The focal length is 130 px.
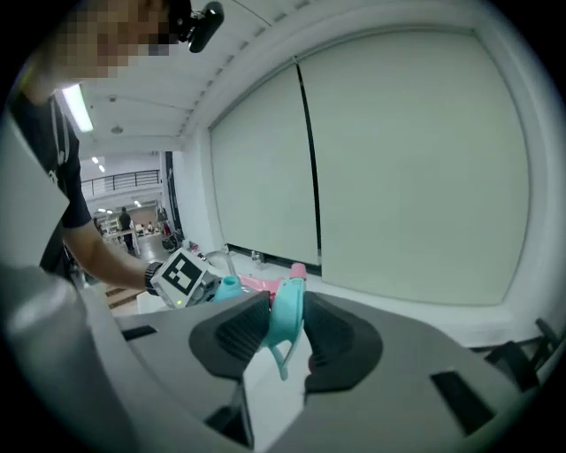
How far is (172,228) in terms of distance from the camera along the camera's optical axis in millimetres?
5258

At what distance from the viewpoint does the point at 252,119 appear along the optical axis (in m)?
1.233

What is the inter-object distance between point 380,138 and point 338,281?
3.861 feet

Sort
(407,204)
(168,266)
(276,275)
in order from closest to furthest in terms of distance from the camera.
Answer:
(168,266), (407,204), (276,275)

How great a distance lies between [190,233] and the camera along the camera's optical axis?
9.484 feet

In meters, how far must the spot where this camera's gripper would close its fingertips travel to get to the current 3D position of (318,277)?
1.308

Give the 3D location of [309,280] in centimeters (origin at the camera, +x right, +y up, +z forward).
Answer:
(22.5, -53.7, 126.2)

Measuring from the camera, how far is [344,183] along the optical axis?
2.969 ft

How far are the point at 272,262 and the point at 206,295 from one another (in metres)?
1.496

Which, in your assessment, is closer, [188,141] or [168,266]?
[168,266]

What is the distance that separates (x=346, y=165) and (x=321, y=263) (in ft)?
2.781

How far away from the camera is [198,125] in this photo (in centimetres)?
164.8

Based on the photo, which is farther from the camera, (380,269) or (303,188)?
(303,188)

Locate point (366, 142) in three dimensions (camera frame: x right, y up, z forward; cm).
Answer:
(53.4, 56.7, 73.3)

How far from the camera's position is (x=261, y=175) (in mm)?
1360

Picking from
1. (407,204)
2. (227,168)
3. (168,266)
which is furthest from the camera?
(227,168)

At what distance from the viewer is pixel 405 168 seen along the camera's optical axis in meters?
0.632

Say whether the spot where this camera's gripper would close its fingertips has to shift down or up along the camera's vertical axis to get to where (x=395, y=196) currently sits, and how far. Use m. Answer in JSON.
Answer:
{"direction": "up", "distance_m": 0.249}

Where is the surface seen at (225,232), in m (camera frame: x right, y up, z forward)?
(-1.031, -0.089, 2.122)

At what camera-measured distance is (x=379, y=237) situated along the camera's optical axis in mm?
838

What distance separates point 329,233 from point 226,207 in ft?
5.128

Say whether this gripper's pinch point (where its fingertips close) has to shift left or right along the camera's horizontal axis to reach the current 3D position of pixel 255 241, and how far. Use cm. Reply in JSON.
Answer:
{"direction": "left", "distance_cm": 41.0}

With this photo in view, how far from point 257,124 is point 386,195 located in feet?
4.609

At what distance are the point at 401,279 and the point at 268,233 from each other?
1.328 m

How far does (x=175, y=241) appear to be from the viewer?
2850 mm

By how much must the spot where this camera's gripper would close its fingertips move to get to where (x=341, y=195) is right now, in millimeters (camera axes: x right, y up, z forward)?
(413, 291, 833)

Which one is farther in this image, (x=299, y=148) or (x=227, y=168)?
(x=227, y=168)
